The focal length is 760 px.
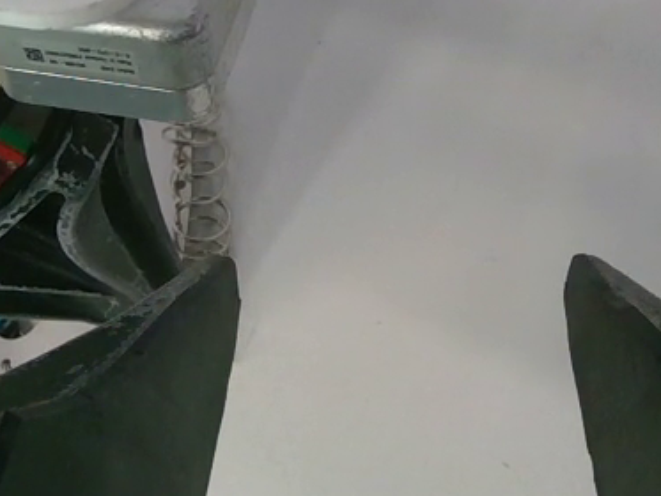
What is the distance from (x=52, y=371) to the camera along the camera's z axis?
0.309ft

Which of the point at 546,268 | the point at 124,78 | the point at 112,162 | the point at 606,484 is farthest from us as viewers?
the point at 546,268

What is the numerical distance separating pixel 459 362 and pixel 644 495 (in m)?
0.17

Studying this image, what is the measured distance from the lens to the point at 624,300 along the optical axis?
111mm

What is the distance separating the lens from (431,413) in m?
0.27

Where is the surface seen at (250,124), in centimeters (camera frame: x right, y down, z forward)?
(-3.3, -5.2, 32.4)

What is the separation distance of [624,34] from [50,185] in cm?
21.4

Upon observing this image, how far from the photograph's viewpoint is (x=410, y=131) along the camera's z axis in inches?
11.76

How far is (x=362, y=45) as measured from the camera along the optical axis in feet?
1.04

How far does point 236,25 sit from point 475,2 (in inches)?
7.05

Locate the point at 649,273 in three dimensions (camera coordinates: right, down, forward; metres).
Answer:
(0.110, 0.009, 0.254)

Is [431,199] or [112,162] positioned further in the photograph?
[431,199]

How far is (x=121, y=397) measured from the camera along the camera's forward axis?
0.304ft

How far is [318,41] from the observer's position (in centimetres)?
32.5

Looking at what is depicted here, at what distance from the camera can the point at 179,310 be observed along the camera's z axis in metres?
0.12

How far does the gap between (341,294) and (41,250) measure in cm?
10.7

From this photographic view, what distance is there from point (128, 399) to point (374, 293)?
0.643 ft

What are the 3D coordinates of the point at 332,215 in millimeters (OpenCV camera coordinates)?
(1, -13, 300)

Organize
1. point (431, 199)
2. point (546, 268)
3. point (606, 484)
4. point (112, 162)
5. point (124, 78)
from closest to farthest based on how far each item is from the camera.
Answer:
1. point (606, 484)
2. point (124, 78)
3. point (112, 162)
4. point (546, 268)
5. point (431, 199)

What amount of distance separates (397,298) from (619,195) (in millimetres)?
89

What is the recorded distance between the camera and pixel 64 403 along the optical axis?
0.273ft

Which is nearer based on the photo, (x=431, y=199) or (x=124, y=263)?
(x=124, y=263)

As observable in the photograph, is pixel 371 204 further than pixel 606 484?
Yes
